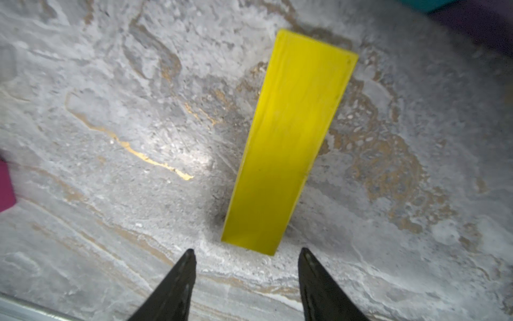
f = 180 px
Before approaching the yellow block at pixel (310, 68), the arm must first move 21 mm to the right and 86 mm up.
Looking through the camera, the yellow block is about 64 mm away.
